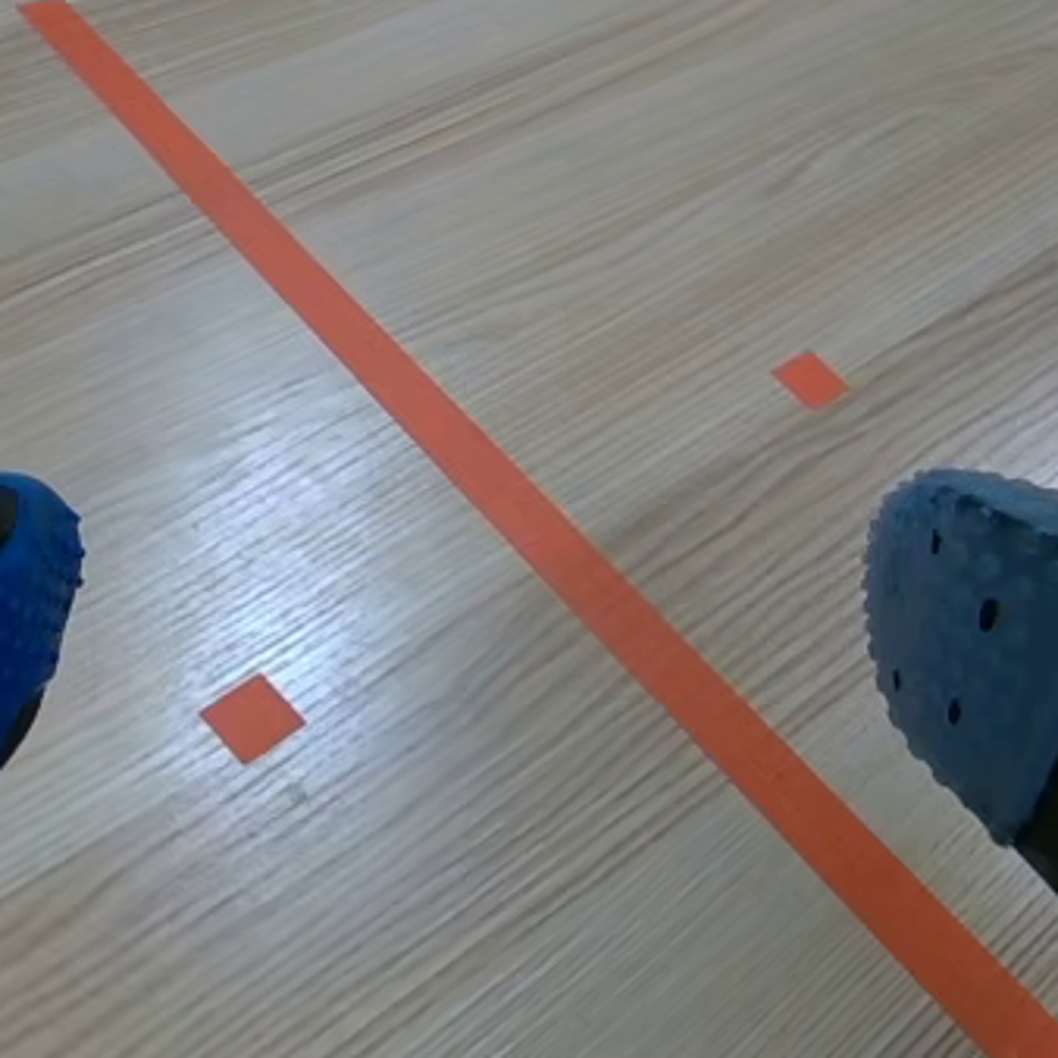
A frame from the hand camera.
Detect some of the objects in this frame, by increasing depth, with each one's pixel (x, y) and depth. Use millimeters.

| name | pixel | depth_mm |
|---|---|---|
| orange square sticker | [255, 718] | 321 |
| orange square sticker | [815, 383] | 402 |

